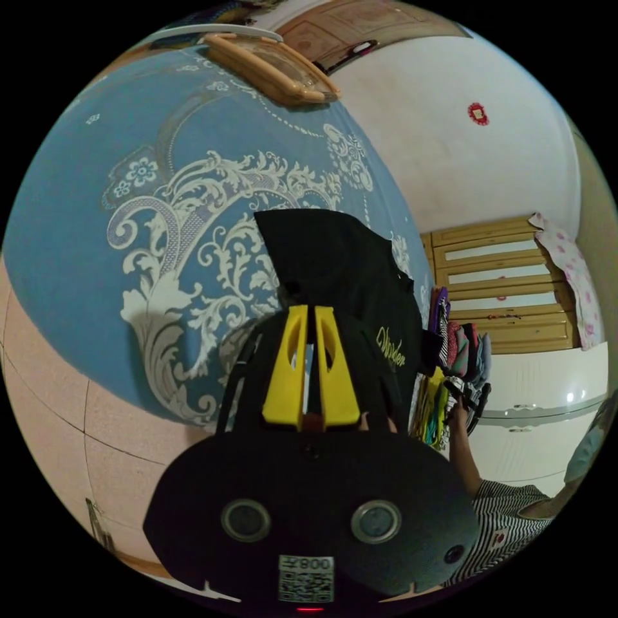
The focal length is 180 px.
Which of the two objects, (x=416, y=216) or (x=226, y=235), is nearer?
(x=226, y=235)

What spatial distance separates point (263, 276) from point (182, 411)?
192 millimetres

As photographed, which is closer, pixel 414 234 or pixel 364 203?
pixel 364 203

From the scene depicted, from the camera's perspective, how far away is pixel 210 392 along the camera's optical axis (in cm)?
17.3

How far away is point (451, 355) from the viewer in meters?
1.138

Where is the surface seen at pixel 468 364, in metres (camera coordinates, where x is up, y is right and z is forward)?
(-0.392, 1.259, 1.074)

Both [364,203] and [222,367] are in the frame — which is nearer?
[222,367]

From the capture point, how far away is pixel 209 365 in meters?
0.176

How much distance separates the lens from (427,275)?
0.974 m

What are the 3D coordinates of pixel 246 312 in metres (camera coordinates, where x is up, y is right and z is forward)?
(0.003, -0.077, 0.214)

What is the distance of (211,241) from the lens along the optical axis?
7.22 inches

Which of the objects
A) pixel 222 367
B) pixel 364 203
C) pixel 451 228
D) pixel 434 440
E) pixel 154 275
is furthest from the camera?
pixel 451 228

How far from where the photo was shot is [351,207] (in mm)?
406

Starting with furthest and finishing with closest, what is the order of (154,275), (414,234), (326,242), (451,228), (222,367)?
(451,228) > (414,234) > (326,242) > (222,367) > (154,275)

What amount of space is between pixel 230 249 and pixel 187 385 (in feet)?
0.533

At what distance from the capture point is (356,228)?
0.390 m

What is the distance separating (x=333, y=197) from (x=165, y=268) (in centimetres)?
36.2

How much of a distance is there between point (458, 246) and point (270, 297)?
2.927 m

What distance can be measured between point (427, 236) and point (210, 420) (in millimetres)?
3355

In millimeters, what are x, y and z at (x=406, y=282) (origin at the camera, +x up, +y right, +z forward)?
(123, 366, 627)

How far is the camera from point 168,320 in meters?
0.150

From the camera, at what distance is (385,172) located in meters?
0.635

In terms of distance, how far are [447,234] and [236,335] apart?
126.46 inches
